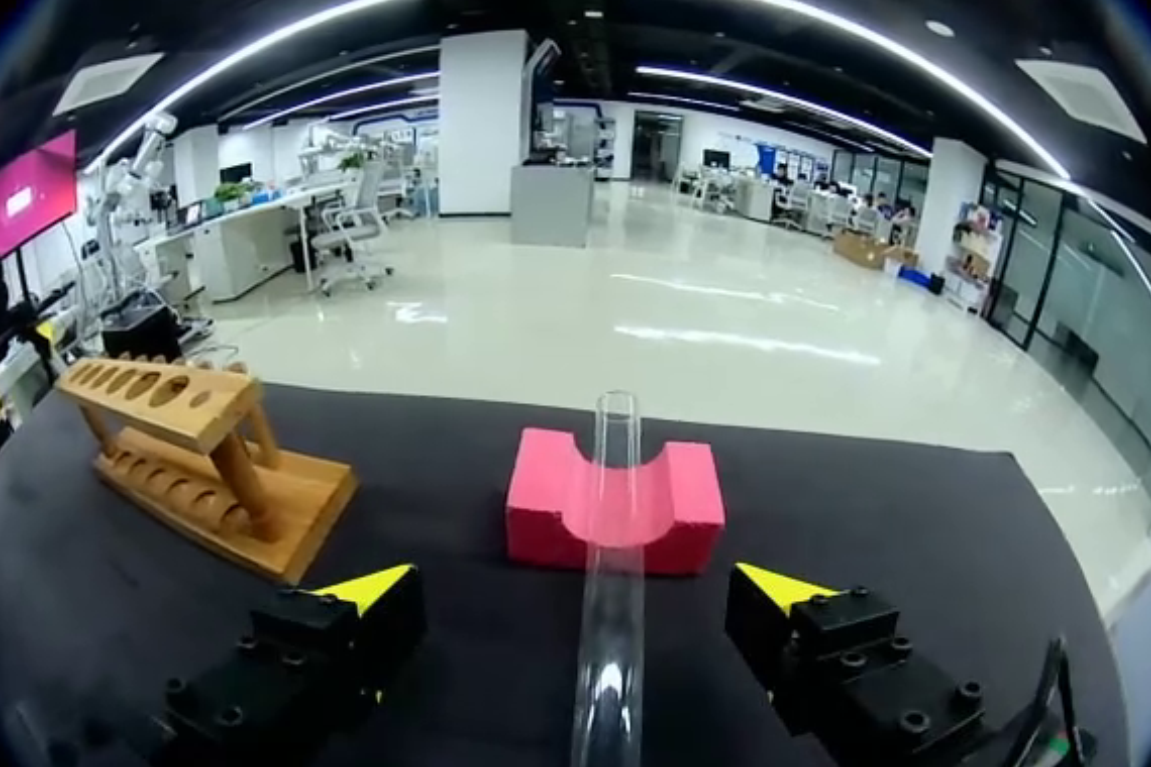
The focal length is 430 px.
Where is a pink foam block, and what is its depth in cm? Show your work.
Position in the image: (554, 515)
Endpoints: (509, 494), (723, 514)
Size in pixels = √((723 - 509)² + (514 - 494)²) = 215 px
Actual size ≈ 7.8 cm
Depth = focal length · actual size / size in pixels = 430 · 7.8 / 215 = 15.6 cm
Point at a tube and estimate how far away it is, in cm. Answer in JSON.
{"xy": [602, 749], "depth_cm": 10.3}
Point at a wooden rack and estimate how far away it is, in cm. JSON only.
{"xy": [253, 501], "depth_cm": 13.0}
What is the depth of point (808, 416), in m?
1.74
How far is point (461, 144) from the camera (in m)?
3.93
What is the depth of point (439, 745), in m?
0.10
